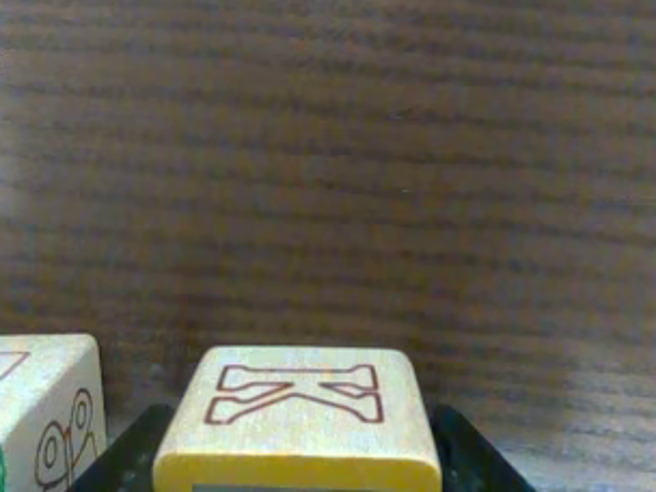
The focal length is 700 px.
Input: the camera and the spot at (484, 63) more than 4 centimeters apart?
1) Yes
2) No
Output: 1)
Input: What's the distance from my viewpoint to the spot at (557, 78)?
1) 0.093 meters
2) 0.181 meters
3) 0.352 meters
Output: 1)
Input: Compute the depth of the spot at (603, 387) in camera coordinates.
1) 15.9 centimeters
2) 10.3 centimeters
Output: 2)
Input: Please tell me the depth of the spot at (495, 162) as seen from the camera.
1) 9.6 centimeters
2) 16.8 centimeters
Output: 1)
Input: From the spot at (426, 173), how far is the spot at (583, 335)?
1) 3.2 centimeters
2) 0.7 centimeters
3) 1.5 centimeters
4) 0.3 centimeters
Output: 1)
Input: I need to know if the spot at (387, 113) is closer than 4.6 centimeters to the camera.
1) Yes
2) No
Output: 2)
